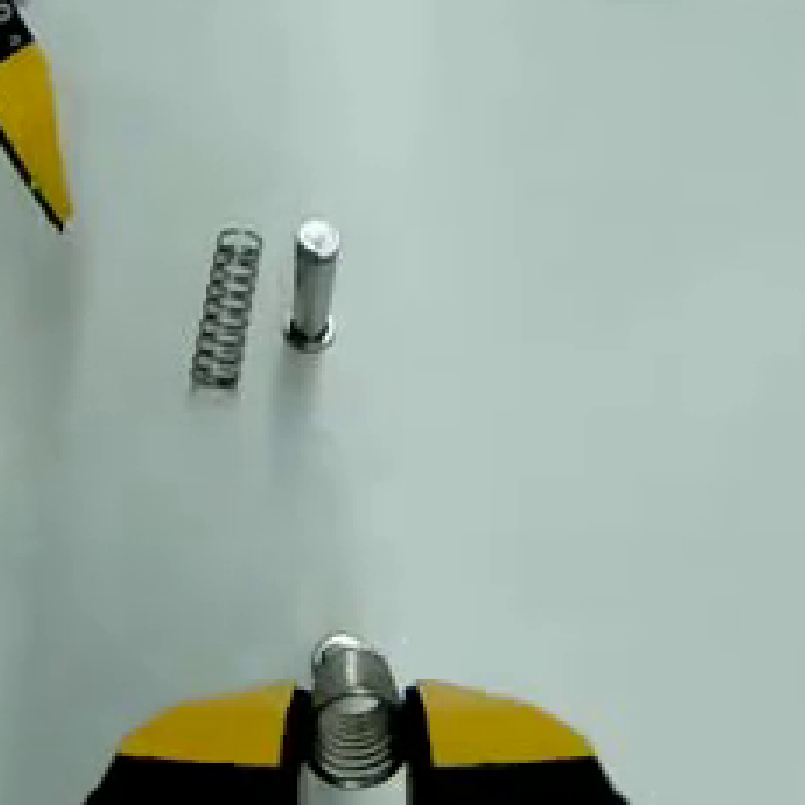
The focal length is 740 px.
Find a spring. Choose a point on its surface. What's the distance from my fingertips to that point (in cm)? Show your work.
Where the fingertips would meet: pixel (380, 674), depth ≈ 12.5 cm
Spring: pixel (218, 358), depth ≈ 23.0 cm
Forward = object depth - fingertip depth = 23.0 - 12.5 = 10.5 cm
Right of the fingertips ≈ -4.8 cm
Down from the fingertips ≈ -5.5 cm
Straight-line distance = √(forward² + right² + down²) = √(10.5² + (-4.8)² + (-5.5)²) = 12.8 cm
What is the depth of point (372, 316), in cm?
24.8
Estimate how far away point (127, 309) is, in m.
0.24
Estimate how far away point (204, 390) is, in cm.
23.2
